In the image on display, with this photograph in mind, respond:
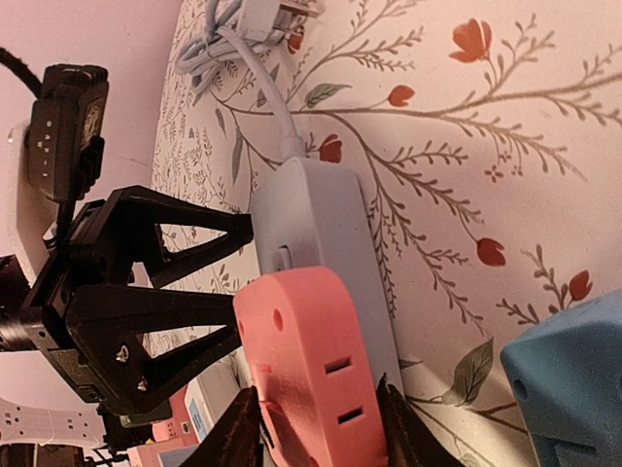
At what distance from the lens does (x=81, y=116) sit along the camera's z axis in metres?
0.10

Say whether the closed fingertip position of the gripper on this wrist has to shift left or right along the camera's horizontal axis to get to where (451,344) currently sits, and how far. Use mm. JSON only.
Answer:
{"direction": "right", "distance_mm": 42}

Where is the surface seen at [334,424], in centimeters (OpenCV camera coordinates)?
(0.5, 4.5, 6.8)

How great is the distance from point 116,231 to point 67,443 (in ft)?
1.43

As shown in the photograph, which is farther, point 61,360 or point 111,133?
point 111,133

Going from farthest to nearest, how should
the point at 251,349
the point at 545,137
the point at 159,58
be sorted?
the point at 159,58 > the point at 251,349 > the point at 545,137

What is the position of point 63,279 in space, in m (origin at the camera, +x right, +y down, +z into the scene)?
(-0.109, 0.021, 0.117)

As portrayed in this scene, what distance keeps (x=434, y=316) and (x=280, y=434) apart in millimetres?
61

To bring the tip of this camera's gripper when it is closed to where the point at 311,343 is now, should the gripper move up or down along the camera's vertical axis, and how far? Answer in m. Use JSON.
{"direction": "up", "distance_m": 0.027}

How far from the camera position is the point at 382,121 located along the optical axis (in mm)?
115

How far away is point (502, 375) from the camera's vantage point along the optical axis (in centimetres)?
7.9

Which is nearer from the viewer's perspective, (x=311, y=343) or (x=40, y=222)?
(x=311, y=343)

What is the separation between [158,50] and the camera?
470mm

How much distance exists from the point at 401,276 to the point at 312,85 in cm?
9.9

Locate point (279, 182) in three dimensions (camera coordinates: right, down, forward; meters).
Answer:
(-0.012, -0.018, 0.120)

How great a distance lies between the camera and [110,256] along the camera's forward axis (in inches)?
5.66

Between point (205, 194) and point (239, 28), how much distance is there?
16.0cm

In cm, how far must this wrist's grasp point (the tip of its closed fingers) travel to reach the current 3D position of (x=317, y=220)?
5.7

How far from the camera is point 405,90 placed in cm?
10.6

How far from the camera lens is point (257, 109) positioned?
0.19 meters

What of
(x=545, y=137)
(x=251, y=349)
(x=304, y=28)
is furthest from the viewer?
(x=304, y=28)

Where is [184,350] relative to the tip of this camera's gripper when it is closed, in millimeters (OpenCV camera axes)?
(-58, 1, 41)

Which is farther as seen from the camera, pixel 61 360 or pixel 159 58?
pixel 159 58

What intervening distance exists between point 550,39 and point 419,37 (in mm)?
47

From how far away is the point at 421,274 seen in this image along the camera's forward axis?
4.11 inches

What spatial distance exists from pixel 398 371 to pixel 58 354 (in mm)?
133

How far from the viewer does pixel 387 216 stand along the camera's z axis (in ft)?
0.38
